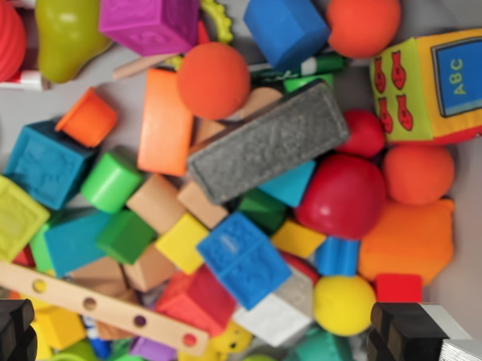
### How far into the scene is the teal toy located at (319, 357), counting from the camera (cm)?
Depth: 42.4 centimeters.

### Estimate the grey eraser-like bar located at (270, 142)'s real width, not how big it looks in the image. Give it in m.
About 0.053 meters, judging by the image.

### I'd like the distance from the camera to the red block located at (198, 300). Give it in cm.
That's 38.0 centimeters.

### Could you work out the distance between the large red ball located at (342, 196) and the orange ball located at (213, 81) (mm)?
I get 138 millimeters.

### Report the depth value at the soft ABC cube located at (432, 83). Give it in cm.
The camera is 31.2 centimeters from the soft ABC cube located at (432, 83).

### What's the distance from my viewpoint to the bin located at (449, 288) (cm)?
Approximately 41.2 centimeters.

